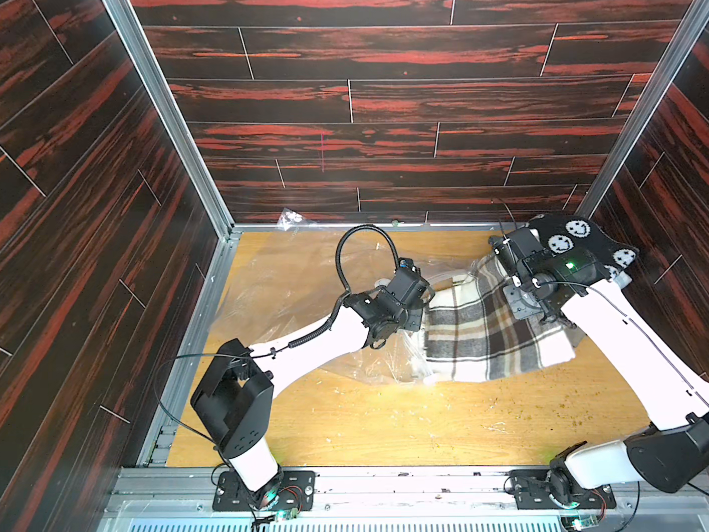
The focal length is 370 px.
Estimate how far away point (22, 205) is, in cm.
56.4
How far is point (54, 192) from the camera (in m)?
0.619
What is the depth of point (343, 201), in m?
1.175
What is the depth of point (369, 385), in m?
0.879
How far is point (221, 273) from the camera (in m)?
1.142
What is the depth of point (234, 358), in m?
0.460
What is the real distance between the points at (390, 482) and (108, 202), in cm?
82.2
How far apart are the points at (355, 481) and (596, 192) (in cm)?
103.9
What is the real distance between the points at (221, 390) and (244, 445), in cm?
7.5
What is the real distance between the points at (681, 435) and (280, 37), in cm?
95.1
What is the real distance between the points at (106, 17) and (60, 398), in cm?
73.5
